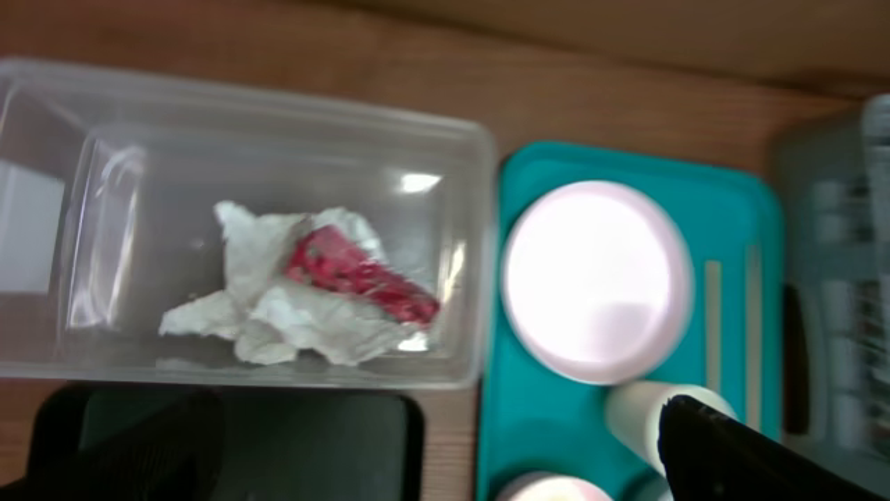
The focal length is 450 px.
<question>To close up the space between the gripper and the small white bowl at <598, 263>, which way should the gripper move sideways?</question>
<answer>right</answer>
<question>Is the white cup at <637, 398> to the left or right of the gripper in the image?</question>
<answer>right</answer>
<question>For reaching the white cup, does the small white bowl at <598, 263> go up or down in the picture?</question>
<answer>down</answer>
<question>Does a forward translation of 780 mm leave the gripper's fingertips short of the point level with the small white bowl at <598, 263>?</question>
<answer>no</answer>
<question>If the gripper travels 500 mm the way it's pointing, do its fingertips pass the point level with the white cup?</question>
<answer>yes</answer>
